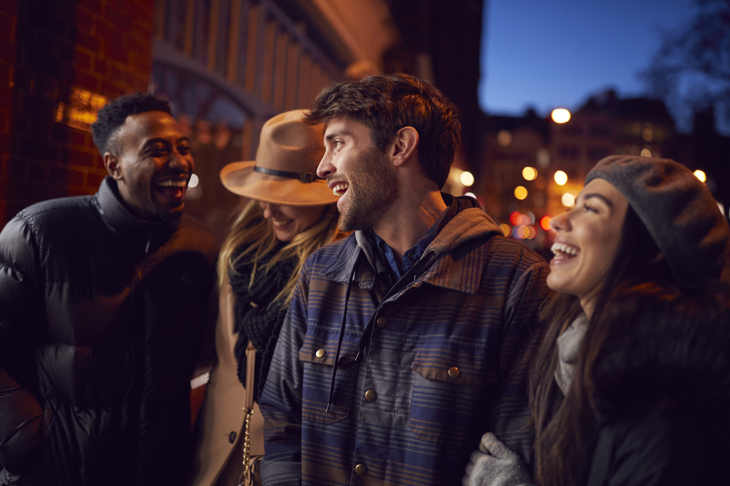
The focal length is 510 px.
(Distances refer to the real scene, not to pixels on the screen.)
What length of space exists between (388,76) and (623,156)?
41.1 inches

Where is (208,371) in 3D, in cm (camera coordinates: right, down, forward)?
(-89, 74, 293)

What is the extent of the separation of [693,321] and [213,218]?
5849mm

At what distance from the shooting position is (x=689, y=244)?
1352 millimetres

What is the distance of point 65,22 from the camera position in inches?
126

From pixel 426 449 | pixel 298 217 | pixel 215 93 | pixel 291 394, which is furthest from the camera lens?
pixel 215 93

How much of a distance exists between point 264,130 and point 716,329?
2.42m

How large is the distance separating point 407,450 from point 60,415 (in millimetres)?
1670

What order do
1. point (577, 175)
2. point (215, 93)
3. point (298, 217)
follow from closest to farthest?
point (298, 217) → point (215, 93) → point (577, 175)

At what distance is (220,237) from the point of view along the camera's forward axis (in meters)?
3.20

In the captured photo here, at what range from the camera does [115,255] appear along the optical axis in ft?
8.38

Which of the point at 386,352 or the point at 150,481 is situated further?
the point at 150,481

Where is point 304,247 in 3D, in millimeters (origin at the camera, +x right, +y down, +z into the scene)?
(-330, 24, 2781)

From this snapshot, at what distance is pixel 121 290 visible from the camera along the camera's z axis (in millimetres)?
2518

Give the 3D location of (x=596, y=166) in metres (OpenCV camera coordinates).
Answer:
(0.73, -0.24, 1.61)

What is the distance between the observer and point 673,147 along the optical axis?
96.2 feet

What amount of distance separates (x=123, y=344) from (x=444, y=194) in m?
1.70

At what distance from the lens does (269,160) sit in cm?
294

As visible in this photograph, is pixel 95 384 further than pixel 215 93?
No

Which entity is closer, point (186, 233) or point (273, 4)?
point (186, 233)

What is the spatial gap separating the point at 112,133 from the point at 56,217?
0.59m

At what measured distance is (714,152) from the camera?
2025cm

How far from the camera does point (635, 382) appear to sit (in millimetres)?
1317
